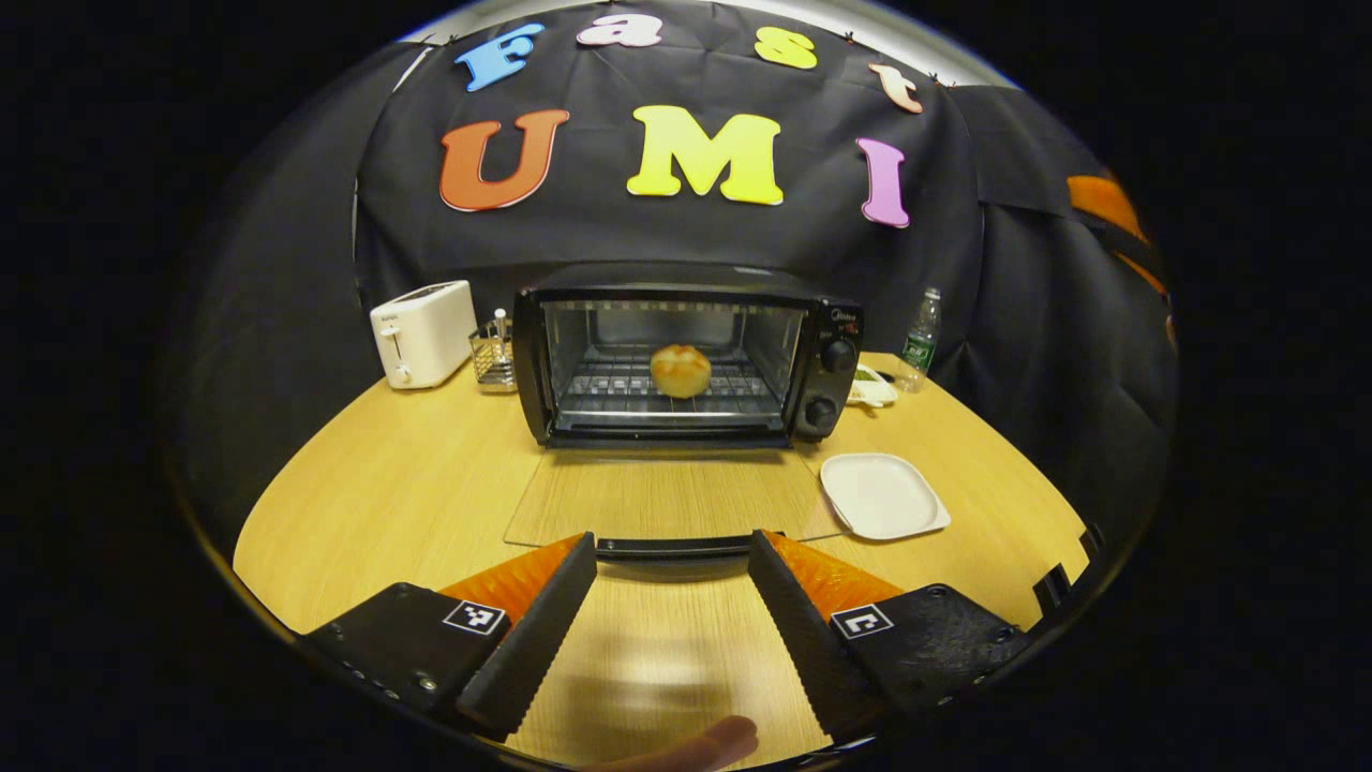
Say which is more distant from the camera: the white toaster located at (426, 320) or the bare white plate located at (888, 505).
The farther one is the white toaster.
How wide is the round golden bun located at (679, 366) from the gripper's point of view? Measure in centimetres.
Best guess: 6.3 centimetres.
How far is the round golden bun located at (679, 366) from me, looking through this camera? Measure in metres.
Maybe 0.355 metres.
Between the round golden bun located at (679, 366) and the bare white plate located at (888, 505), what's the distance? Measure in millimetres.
Around 273 millimetres.
